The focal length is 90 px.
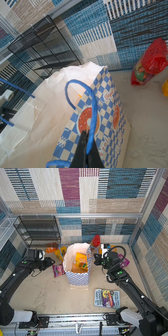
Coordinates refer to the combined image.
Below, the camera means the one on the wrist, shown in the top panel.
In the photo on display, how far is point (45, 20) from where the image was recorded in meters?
0.46

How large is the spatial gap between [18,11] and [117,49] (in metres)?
0.58

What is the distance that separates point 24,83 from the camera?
73.6 centimetres

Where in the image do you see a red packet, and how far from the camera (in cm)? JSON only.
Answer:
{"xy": [149, 61], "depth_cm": 32.3}

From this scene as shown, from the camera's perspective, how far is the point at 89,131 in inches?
3.35

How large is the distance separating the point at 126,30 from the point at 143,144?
1.346ft

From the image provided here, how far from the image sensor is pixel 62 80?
0.918 ft

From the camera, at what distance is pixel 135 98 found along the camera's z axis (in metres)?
0.40

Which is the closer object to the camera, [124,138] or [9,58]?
[124,138]

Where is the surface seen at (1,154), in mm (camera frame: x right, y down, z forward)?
(-174, 140, 205)

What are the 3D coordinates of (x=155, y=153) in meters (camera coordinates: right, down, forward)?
(0.207, 0.188, 0.269)

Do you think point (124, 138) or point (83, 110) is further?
point (124, 138)

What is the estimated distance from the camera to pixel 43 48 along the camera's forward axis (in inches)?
26.80

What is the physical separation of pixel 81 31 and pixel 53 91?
1.159 feet

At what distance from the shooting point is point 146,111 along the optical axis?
346mm

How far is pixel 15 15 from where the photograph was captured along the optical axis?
0.56 meters

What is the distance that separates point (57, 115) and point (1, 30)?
0.71 m

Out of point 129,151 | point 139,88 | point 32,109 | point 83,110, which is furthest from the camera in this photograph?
point 139,88
